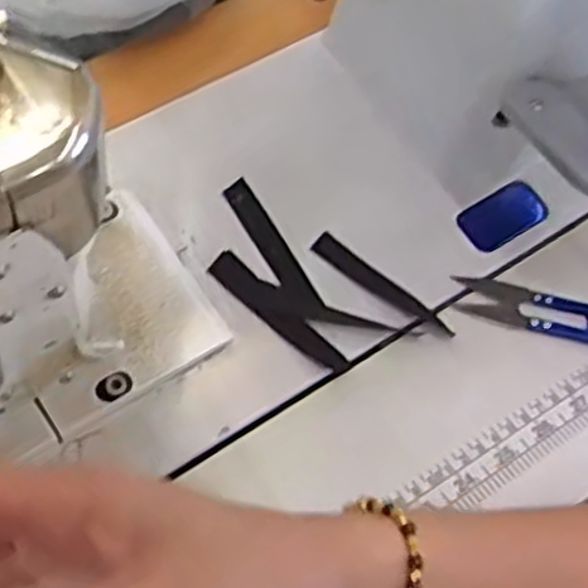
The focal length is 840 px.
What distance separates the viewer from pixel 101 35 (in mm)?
500

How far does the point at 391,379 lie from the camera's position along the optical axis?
43.2cm

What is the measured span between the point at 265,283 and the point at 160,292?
5.8cm

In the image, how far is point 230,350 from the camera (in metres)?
0.427

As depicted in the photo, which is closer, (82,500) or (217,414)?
(82,500)

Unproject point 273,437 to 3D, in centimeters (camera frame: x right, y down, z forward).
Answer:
(-1.0, 7.1, 41.1)

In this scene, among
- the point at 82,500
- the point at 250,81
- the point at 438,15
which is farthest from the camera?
the point at 250,81

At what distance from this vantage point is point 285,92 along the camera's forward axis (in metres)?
0.504

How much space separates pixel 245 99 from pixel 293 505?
0.775 feet

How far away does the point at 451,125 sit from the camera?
0.480m

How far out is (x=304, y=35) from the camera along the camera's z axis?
1.797 ft

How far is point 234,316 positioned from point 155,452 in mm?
83

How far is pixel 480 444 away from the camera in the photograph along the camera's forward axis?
16.67 inches

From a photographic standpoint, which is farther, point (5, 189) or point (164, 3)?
point (164, 3)

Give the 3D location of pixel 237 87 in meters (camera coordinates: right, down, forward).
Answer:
(-0.033, -0.119, 0.499)

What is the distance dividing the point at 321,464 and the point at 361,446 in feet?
0.075

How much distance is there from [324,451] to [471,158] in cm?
18.8

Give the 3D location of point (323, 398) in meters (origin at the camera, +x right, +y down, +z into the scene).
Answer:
(0.015, 0.052, 0.423)

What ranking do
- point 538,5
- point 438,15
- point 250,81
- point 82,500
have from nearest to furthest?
point 82,500 < point 538,5 < point 438,15 < point 250,81

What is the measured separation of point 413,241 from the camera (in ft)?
1.574

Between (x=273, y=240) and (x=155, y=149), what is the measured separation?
0.083 meters

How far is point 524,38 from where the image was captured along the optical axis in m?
0.412

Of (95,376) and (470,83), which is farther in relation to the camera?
(470,83)
